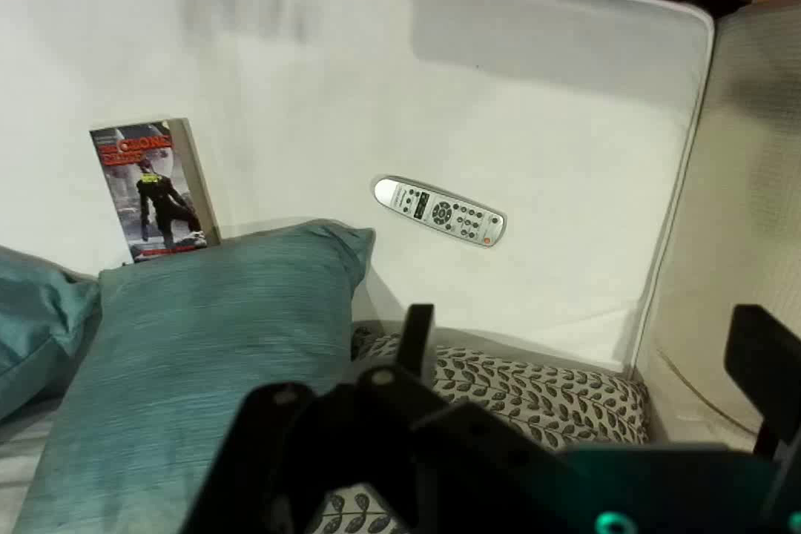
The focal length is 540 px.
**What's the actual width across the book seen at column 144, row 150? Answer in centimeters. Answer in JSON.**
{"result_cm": 11}

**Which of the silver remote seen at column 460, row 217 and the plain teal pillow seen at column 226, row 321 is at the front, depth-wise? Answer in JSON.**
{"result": "plain teal pillow"}

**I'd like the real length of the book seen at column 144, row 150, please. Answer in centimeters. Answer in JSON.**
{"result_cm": 16}

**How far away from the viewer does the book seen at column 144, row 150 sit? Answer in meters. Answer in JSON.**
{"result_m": 0.65}

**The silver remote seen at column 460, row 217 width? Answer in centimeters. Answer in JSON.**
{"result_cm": 5}

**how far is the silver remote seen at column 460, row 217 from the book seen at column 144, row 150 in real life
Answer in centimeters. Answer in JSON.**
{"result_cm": 39}

